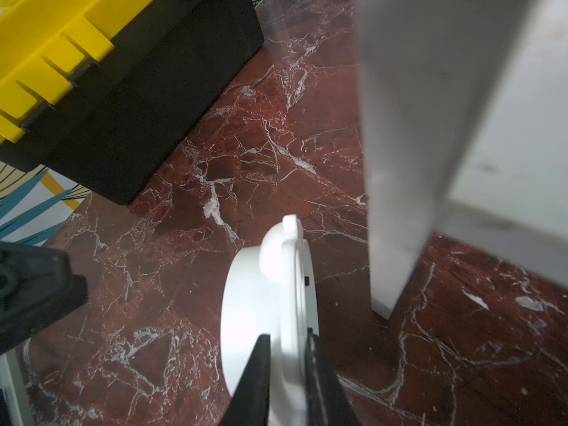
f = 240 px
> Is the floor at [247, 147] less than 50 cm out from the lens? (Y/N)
Y
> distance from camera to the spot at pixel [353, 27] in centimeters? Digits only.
33.7
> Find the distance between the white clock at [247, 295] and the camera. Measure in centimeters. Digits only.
11.6
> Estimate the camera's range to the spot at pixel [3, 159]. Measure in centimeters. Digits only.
21.6
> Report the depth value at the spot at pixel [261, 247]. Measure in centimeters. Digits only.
13.3
